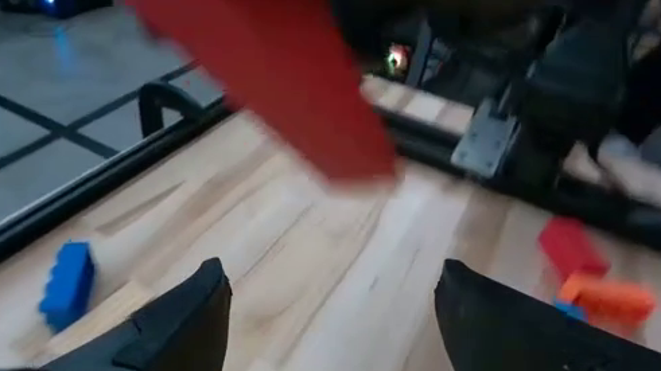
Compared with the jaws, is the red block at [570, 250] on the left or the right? Right, I think.
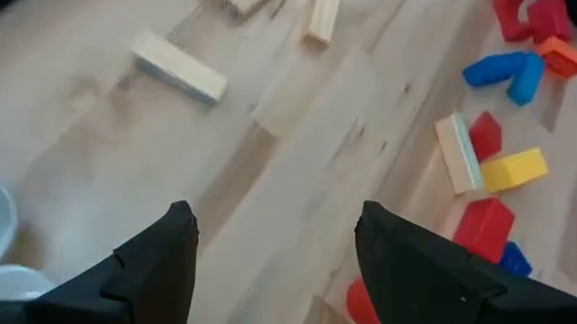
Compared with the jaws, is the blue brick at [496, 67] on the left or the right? Right, I think.
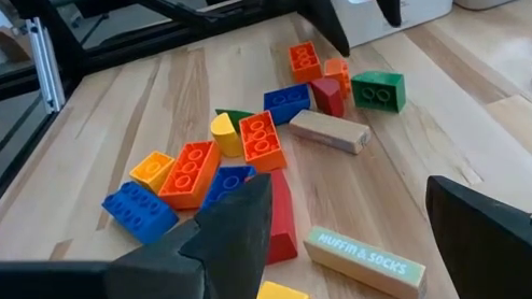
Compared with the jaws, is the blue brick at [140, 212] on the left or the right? Left, I think.
